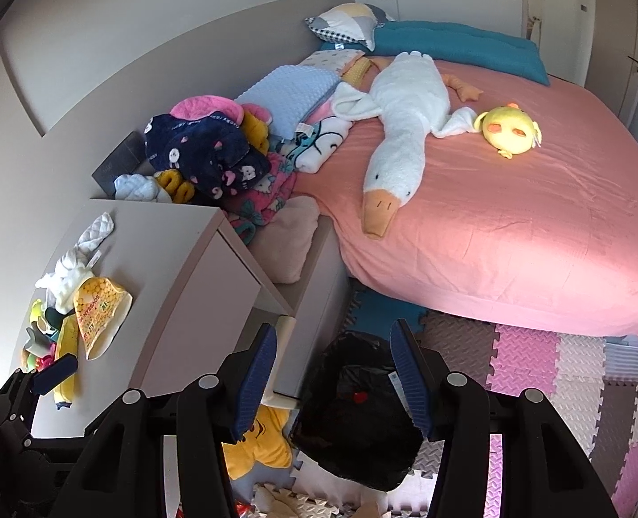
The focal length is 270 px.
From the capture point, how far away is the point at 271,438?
29.72 inches

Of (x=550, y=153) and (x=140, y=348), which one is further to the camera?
(x=550, y=153)

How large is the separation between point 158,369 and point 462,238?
0.651 m

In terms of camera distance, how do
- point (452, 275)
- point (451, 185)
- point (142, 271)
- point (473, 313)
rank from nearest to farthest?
1. point (142, 271)
2. point (451, 185)
3. point (452, 275)
4. point (473, 313)

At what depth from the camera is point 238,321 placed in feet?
1.318

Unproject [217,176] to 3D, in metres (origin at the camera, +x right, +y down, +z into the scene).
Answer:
(-0.210, -0.169, 0.519)

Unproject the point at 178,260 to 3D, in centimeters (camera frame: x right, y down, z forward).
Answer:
(-16.1, 0.1, 28.6)

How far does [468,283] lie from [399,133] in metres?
0.448

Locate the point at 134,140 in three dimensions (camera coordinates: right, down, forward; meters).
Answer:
(-0.507, -0.319, 0.570)

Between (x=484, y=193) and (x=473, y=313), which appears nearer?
(x=484, y=193)

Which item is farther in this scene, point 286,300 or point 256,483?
point 256,483

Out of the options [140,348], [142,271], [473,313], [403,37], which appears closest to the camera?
[140,348]

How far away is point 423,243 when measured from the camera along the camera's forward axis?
643mm

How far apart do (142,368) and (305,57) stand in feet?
5.273

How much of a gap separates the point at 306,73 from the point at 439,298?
902 millimetres

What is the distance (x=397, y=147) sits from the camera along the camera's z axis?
1.944 ft

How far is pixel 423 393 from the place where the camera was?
0.075m

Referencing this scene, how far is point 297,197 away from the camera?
68.6cm

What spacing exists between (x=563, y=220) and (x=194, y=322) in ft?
2.754

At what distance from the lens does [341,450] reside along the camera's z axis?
682 mm

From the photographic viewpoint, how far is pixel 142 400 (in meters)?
0.065

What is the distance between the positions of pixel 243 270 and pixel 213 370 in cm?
15.7

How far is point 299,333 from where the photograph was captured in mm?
625
